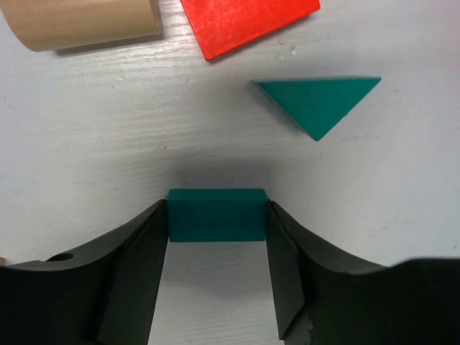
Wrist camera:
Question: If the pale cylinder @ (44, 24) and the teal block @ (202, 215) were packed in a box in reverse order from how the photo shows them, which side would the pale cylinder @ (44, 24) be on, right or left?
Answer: Right

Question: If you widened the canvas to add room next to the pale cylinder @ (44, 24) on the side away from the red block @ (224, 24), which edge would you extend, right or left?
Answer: Left

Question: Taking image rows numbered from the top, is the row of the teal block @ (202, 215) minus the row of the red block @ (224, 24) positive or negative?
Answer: Positive

